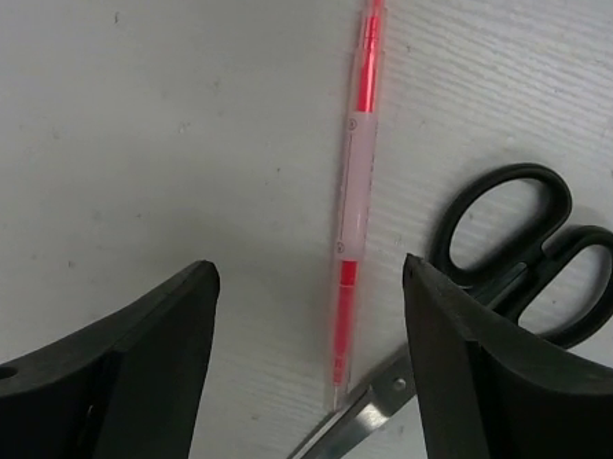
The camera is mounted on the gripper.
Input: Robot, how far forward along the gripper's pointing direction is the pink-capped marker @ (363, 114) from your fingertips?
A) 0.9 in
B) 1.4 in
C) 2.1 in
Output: C
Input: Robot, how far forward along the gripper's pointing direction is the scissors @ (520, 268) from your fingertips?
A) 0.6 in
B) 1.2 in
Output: A
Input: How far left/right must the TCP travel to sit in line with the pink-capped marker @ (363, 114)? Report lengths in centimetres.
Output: right 1.7 cm
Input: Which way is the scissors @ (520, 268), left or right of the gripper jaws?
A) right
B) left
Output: A
